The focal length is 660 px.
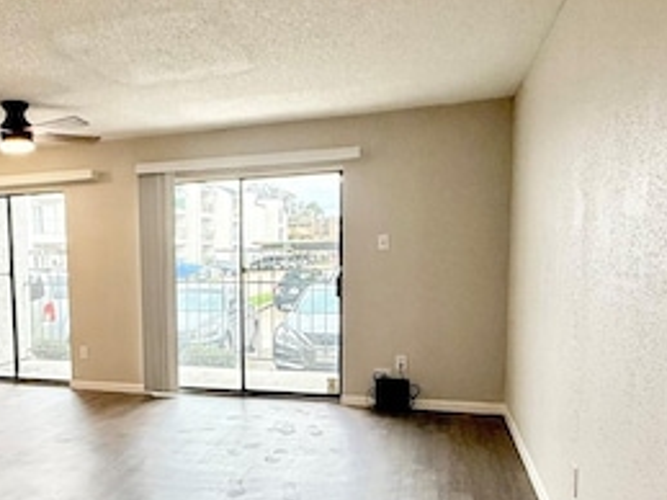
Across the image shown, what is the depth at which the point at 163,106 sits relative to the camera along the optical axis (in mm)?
4766

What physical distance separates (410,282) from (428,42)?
2236 millimetres

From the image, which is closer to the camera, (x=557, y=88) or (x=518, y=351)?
(x=557, y=88)

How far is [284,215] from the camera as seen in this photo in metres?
6.10

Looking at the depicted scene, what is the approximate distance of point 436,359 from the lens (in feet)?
18.5

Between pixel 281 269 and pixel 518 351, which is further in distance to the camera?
pixel 281 269

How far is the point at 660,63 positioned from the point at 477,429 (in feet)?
11.5

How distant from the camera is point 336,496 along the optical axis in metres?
3.48

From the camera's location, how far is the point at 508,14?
3567 millimetres

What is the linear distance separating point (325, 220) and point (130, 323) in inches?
80.4

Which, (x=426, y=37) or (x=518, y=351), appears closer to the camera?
(x=426, y=37)

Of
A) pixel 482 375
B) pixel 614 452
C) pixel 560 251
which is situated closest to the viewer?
pixel 614 452

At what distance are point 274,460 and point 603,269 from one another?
232cm

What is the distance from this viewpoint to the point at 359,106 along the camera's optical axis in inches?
212

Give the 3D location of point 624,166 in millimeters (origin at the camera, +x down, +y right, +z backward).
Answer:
(-233, 838, -2371)

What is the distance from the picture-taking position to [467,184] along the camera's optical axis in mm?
5577

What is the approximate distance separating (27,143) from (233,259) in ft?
7.67

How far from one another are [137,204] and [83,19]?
3.15 metres

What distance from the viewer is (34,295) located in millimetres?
6718

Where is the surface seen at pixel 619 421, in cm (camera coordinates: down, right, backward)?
(55, 83, -227)

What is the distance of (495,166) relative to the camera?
5554mm

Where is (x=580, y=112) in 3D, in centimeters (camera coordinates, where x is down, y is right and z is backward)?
(-52, 92, -307)

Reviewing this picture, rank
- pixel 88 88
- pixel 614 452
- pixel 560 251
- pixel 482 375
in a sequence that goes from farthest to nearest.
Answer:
pixel 482 375 → pixel 88 88 → pixel 560 251 → pixel 614 452
